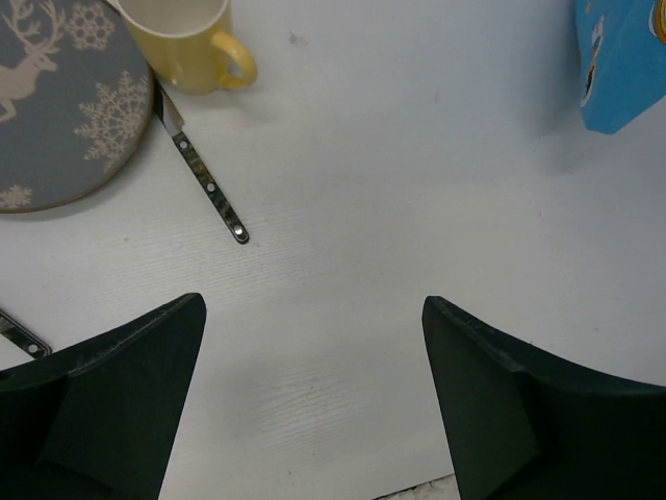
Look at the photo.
Splitting the image down the middle and listing items per half, on which half's list, left or right, does the blue cartoon-printed fabric cloth at (620, 31) not appear?
=> Left.
Suppose the image is mirrored so that its left and right trade places. Is the yellow mug then on the right or left side?
=> Right.
Suppose the image were accidentally flipped left-to-right. On which side of centre would the blue cartoon-printed fabric cloth at (620, 31) then be, right or left?
=> Left.
Which half of the photo could be discarded by mistake without losing the yellow mug, right or left?
=> Right.
